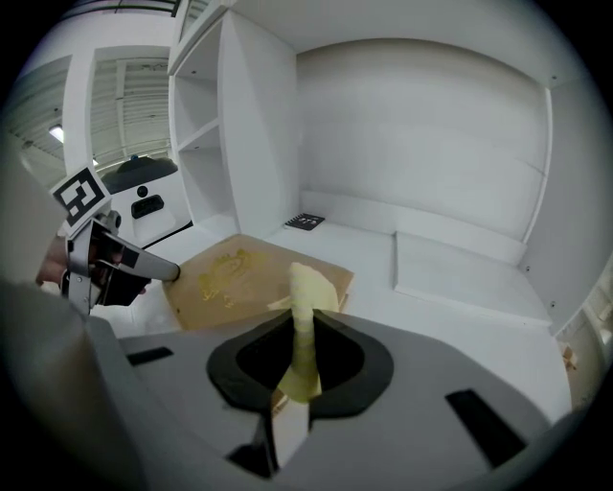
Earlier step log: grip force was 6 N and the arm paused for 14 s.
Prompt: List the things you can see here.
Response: There are two grippers, a pale yellow item, a flat brown item with yellowish markings, black-and-white square markers, and white shelves and panels.

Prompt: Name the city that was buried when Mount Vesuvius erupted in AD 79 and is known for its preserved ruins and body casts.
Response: The city was Pompeii.

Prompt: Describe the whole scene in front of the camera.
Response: A gripper holds a pale yellow, soft-looking item above a white surface with white panels and shelves around it. A flat brown item with yellowish markings lies on the surface, and another gripper with a black-and-white square marker reaches in from the left.

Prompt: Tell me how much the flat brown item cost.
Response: The photo can't show its price.

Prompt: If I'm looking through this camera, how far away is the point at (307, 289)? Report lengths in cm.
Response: ~9.9cm.

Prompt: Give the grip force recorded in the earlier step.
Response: 6 N

